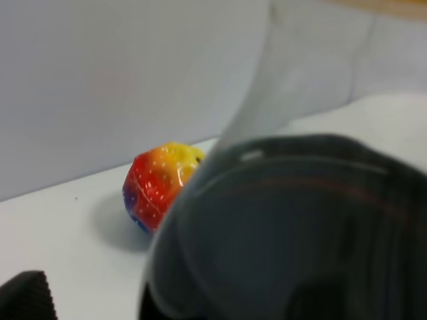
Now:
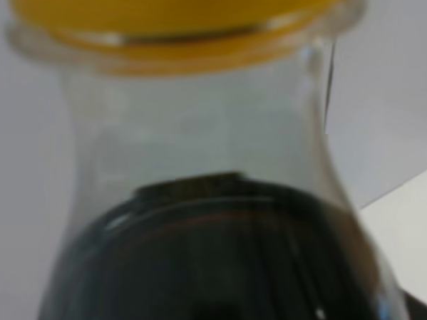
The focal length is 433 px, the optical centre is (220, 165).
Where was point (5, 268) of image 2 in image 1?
[57, 21]
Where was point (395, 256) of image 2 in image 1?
out of view
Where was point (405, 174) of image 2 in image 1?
out of view
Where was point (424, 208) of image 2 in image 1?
out of view
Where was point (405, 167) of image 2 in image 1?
out of view
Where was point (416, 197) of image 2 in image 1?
out of view
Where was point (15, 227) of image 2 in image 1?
out of view
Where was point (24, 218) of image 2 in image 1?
out of view
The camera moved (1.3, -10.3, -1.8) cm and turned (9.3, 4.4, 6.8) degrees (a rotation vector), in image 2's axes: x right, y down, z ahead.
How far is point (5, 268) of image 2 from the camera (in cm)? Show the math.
Same point in image 1: (57, 21)
Lens distortion: small
With the camera's turn undone = (57, 21) rotated by (-9.3, -4.4, -6.8) degrees = (13, 114)
Shift in y = 114 - 268 = -154 px
Pixels from centre = 114 - 165 = -51 px
Depth = (focal length · move down - pixels from centre · move ahead) / shift = (433 · (-10.3) - (-51) · (-1.8)) / (-154) = (-4459.9 - 91.8) / (-154) = -4551.7 / (-154) = 29.6 cm
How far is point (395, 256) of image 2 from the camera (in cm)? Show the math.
Same point in image 1: out of view, so can't triangulate
Depth by eye ≈ 49.3 cm
